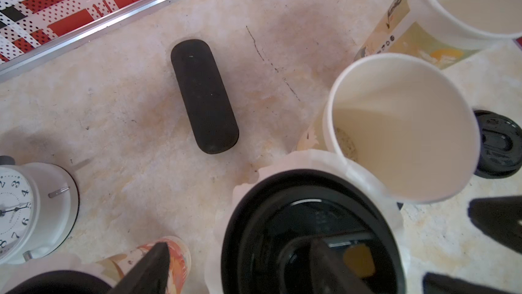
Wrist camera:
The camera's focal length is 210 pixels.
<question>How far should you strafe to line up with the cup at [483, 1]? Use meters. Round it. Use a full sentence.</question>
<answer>The lateral move that lines the hand up with the cup at [483, 1] is 0.21m right.</answer>
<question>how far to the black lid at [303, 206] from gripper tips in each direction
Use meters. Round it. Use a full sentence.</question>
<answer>To touch the black lid at [303, 206], the robot must shift its gripper 0.03m right, 0.01m up and 0.01m forward.</answer>
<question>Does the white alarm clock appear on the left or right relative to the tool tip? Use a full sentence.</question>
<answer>To bring the tool in line with the white alarm clock, nudge it left.</answer>
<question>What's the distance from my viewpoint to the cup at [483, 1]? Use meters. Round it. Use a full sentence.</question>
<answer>The cup at [483, 1] appears at a camera distance of 0.17m.</answer>
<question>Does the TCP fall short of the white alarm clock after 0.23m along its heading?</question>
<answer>no</answer>
